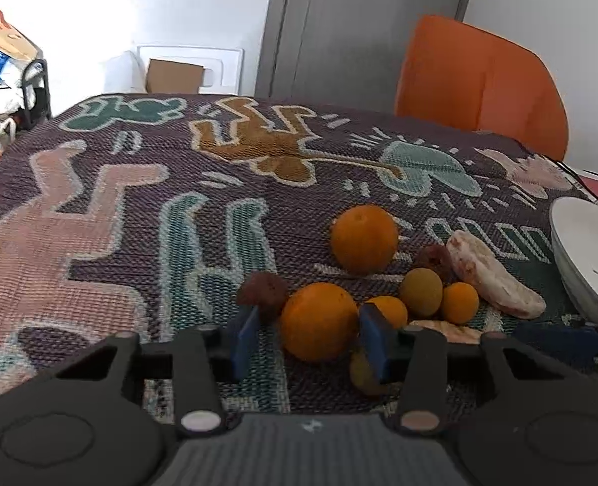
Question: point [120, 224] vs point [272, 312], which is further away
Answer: point [120, 224]

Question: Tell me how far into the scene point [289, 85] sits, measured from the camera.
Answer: approximately 154.5 cm

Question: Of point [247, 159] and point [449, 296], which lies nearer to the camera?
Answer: point [449, 296]

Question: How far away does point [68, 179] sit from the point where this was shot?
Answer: approximately 24.2 cm

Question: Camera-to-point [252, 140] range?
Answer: approximately 32.2 cm

